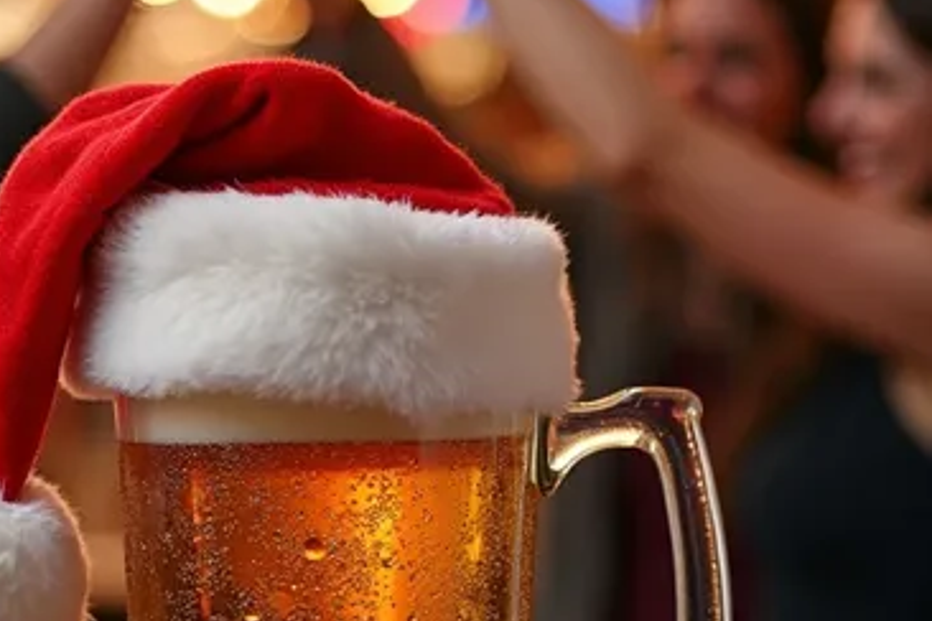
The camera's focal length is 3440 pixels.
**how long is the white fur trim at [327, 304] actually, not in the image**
About 9.9 cm

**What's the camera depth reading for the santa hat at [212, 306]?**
About 69.8 cm

